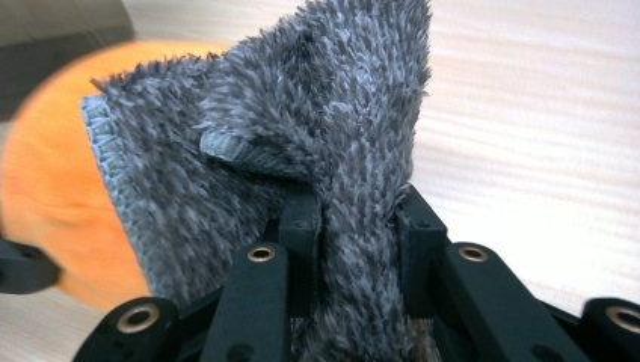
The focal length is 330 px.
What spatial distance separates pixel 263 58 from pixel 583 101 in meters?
0.25

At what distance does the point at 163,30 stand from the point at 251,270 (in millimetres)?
350

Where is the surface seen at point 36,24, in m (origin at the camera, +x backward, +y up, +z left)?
(-0.310, 0.150, 0.268)

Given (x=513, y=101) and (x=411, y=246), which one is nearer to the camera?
(x=411, y=246)

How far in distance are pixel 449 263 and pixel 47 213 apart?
0.461 feet

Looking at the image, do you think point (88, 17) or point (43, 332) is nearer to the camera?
point (43, 332)

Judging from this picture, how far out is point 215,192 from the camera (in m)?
0.09

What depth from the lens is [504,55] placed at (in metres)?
0.27

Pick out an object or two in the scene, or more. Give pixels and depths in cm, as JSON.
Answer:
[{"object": "grey towel", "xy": [302, 128], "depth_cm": 9.3}]

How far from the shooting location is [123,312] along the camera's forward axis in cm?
6.0

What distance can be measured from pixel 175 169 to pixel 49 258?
79 mm

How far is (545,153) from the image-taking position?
0.21 m

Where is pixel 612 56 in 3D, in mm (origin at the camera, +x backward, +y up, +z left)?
(-254, 98, -229)

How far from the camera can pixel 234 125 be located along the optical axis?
8.7 cm

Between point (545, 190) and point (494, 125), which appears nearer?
point (545, 190)

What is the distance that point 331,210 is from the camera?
8.4cm

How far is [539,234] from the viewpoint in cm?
17.9

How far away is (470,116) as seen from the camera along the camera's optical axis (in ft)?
0.76
